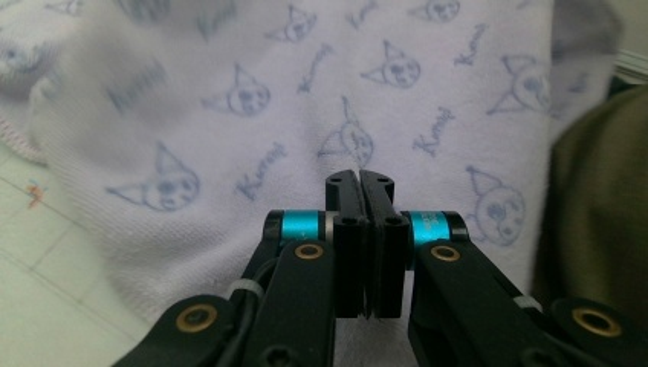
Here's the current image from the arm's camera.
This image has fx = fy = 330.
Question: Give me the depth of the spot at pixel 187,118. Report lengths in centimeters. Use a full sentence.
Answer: The spot at pixel 187,118 appears at a camera distance of 14.9 cm.

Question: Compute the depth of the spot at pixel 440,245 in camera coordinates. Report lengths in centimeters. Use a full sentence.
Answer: The spot at pixel 440,245 has a depth from the camera of 7.5 cm.

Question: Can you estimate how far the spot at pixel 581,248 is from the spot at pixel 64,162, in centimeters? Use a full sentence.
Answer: The spot at pixel 581,248 lies at a distance from the spot at pixel 64,162 of about 24.4 cm.

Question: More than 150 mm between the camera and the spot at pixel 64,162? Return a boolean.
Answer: false

